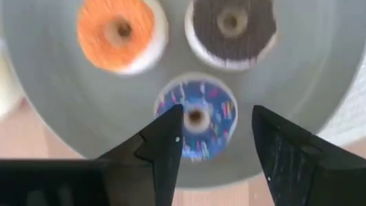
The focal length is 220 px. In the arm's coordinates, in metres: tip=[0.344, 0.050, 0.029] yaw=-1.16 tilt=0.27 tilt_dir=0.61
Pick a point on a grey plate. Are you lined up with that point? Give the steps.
Grey plate: pixel (323, 68)
Going straight down, the gripper lands at: (219, 113)
Gap right in the image ≈ 0.062 m
Gap up in the image ≈ 0.025 m
Image right, in the arm's axes = (cos(yaw), sin(yaw)) = (cos(-1.16), sin(-1.16)) = (0.399, -0.917)
Image up, in the arm's axes = (-sin(yaw), cos(yaw)) = (0.917, 0.399)
Move = gap right × image right + gap up × image up = 0.062 × (0.399, -0.917) + 0.025 × (0.917, 0.399) = (0.048, -0.047) m
Goal = tip + move = (0.344, 0.050) + (0.048, -0.047) = (0.392, 0.003) m
Distance to move = √(0.048² + (-0.047)²) = 0.067 m
Lined up (within 0.02 m)? 0.067 ≥ 0.02, so no
